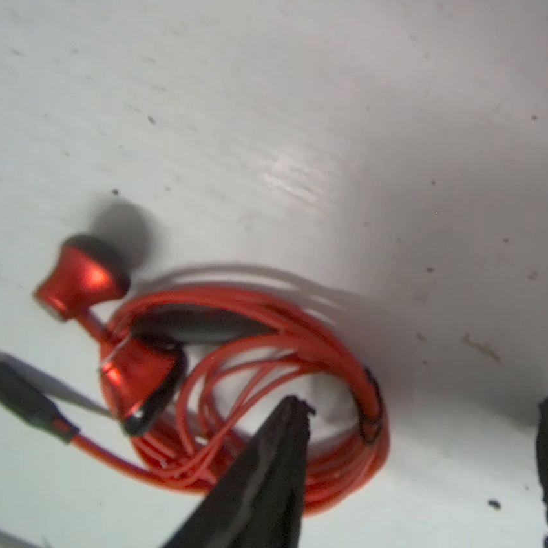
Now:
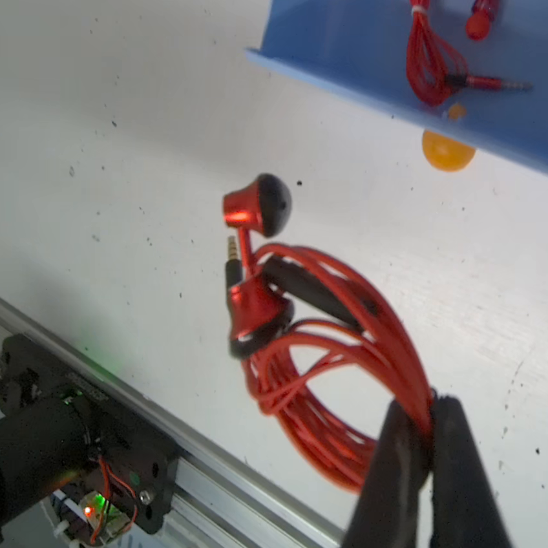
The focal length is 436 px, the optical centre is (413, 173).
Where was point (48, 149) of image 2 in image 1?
out of view
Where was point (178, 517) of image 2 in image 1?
out of view
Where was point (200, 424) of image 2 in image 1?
out of view
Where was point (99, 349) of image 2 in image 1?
out of view
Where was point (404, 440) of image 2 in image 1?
on the gripper
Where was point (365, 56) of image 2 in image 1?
out of view
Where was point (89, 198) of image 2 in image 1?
out of view
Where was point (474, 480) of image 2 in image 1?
on the gripper
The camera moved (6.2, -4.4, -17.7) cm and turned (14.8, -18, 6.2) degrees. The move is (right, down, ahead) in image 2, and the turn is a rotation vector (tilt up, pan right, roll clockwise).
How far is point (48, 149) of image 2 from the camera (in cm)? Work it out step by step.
Match in image 1: out of view, so can't triangulate
Estimated depth: about 34.5 cm
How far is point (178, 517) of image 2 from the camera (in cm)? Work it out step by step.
Match in image 1: out of view, so can't triangulate
Estimated depth: about 32.0 cm
